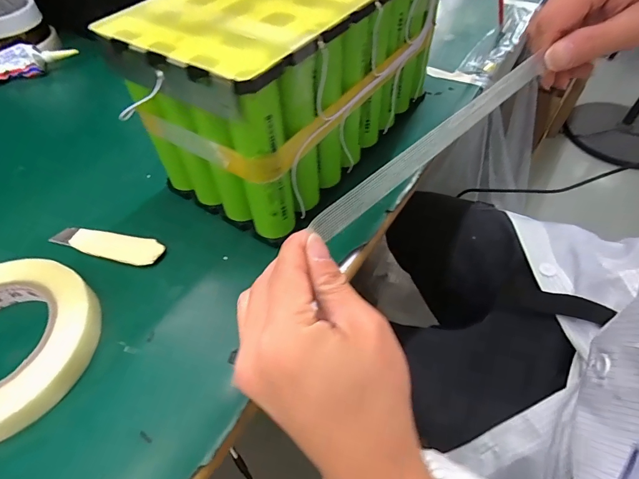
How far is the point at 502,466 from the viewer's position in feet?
1.254

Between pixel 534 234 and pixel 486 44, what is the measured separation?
26.0 cm

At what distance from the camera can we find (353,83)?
0.288 meters

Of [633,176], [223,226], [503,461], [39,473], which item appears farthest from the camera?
[633,176]

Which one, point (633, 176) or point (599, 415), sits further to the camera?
point (633, 176)

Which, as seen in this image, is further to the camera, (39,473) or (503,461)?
(503,461)

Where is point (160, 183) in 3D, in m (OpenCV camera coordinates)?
(-0.151, -0.054, 0.355)

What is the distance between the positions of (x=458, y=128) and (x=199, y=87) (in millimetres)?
167

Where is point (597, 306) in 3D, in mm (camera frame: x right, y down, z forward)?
(311, 75, 419)

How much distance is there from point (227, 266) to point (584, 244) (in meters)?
0.458

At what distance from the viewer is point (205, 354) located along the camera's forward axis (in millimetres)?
251

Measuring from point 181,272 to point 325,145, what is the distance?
0.155 metres

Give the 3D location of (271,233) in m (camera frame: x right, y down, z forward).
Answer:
(-0.038, -0.005, 0.296)

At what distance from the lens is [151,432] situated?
0.725ft

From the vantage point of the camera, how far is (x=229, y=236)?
31.4 centimetres

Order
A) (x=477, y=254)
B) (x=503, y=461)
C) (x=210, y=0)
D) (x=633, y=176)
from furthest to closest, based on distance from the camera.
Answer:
(x=633, y=176) → (x=477, y=254) → (x=503, y=461) → (x=210, y=0)

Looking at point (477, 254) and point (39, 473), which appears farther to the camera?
point (477, 254)

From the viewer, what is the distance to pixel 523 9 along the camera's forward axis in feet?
1.904

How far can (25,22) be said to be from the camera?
1.601ft

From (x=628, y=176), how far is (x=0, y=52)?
187.3 centimetres

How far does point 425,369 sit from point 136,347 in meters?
0.340

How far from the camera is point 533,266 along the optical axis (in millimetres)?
493

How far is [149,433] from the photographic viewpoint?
220 mm
